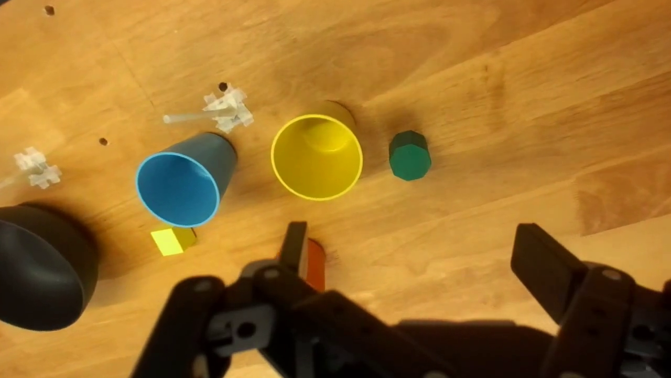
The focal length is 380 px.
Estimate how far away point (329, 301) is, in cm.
9.5
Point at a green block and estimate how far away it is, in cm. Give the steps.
Position in the image: (410, 162)
Edges: (403, 132), (414, 179)
Size in the image = sqrt((414 - 403)^2 + (179 - 132)^2) = 48 px
Actual size: about 4.8 cm
Distance from the camera = focal length * actual size / size in the image = 380 * 4.8 / 48 = 38.0 cm
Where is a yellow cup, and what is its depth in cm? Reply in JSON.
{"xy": [317, 158], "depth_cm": 39.0}
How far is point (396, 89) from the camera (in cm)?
37.0
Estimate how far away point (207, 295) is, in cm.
10.3
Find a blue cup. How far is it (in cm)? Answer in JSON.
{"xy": [187, 179], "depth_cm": 41.5}
